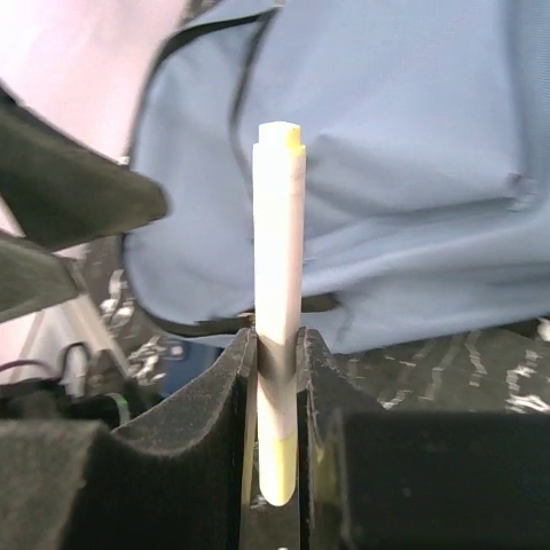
The vector from the yellow marker seen at (277, 151) to the bag seen at (520, 155) has a length of 128mm.
Comparing the yellow marker with the bag, the nearer to the camera is the yellow marker.
A grasp on the yellow marker requires a jaw opening of about 12mm.
